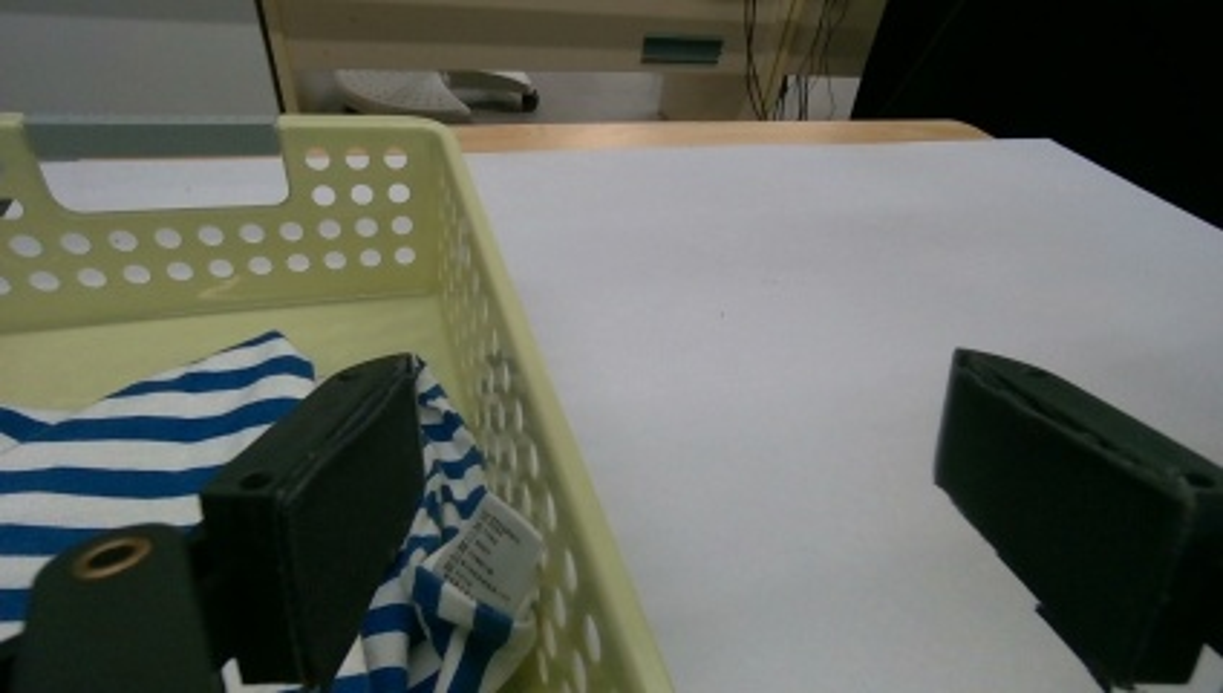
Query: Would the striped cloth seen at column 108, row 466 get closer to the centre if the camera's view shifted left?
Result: Yes.
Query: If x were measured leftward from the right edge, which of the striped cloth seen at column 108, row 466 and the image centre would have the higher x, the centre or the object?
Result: The object.
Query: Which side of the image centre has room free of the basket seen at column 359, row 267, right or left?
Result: Right.
